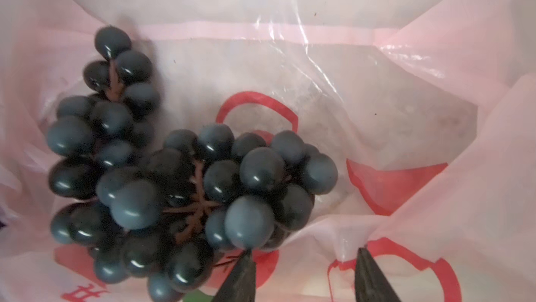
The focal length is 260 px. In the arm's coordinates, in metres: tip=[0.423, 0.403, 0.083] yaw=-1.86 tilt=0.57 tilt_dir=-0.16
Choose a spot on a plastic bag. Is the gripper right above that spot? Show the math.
Plastic bag: pixel (365, 56)
Spot straight below the gripper: (308, 217)
Gap right in the picture ≈ 0.035 m
Gap up in the picture ≈ 0.090 m
Picture right, in the arm's axes = (cos(yaw), sin(yaw)) = (cos(-1.86), sin(-1.86)) = (-0.285, -0.958)
Picture up, in the arm's axes = (-sin(yaw), cos(yaw)) = (0.958, -0.285)
Move = gap right × picture right + gap up × picture up = 0.035 × (-0.285, -0.958) + 0.090 × (0.958, -0.285) = (0.076, -0.059) m
Target = tip + move = (0.423, 0.403) + (0.076, -0.059) = (0.499, 0.344) m
Distance to move = √(0.076² + (-0.059)²) = 0.096 m
Lined up (within 0.02 m)? 0.096 ≥ 0.02, so no
